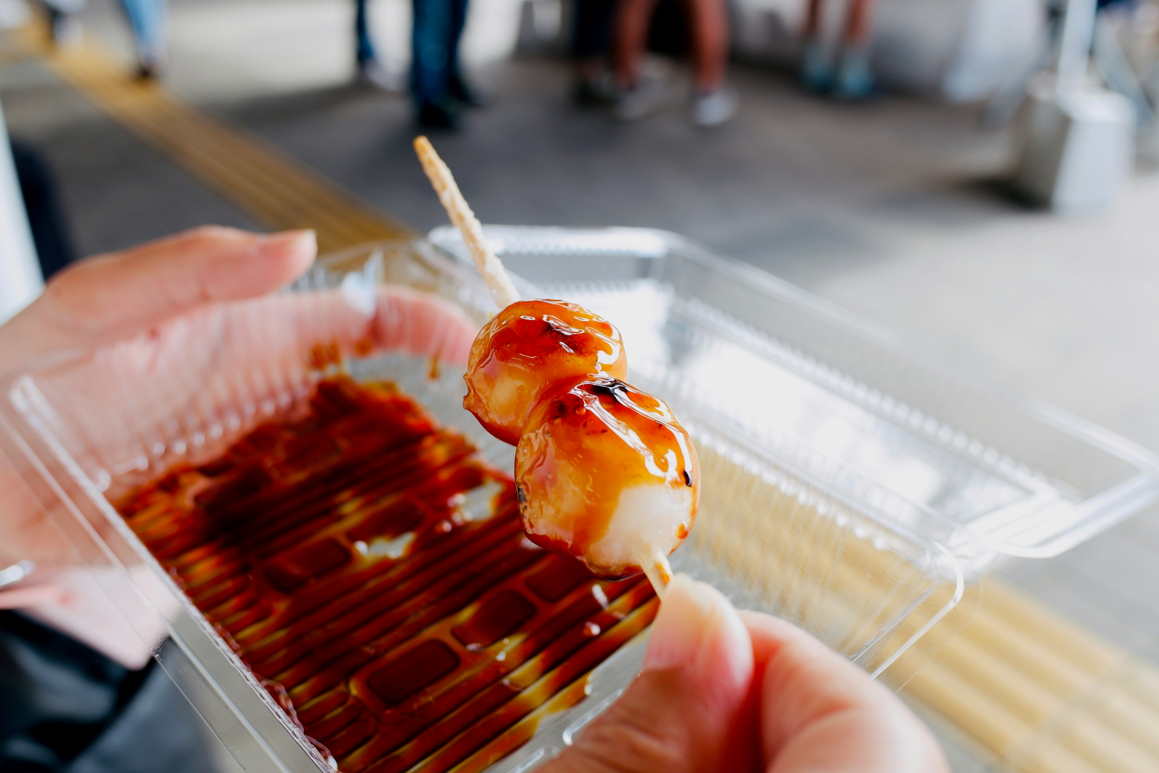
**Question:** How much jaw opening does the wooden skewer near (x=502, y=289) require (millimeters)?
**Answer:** 4

